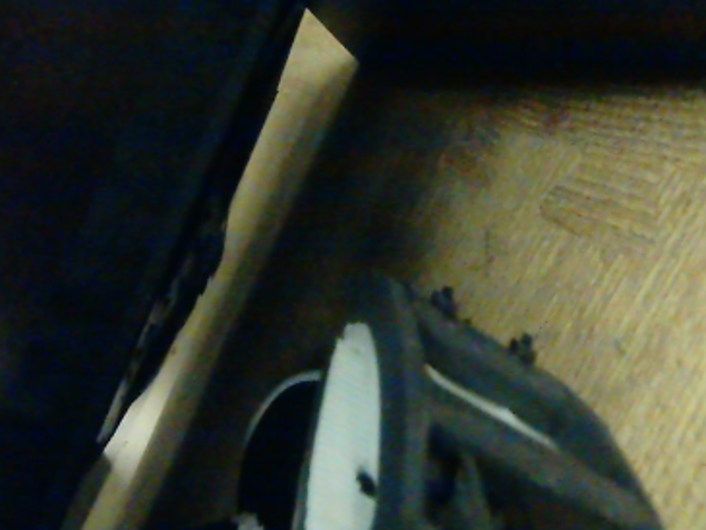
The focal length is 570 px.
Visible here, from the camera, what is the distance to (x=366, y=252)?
0.616 ft

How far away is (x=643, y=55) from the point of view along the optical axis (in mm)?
112

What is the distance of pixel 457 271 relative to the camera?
0.476 ft

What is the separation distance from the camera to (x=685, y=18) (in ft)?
0.310
